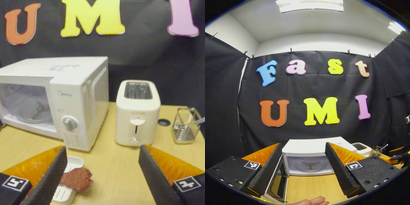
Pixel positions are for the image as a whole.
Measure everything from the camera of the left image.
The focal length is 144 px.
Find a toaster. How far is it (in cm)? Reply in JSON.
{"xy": [137, 113], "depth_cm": 36.2}
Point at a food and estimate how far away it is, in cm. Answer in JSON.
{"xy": [77, 178], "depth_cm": 22.7}
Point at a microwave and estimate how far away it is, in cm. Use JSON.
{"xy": [62, 99], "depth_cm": 32.6}
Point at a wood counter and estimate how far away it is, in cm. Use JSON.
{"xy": [116, 196], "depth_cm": 24.7}
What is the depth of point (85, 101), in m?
0.34
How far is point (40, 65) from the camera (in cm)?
50.4
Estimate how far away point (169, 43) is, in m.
0.60
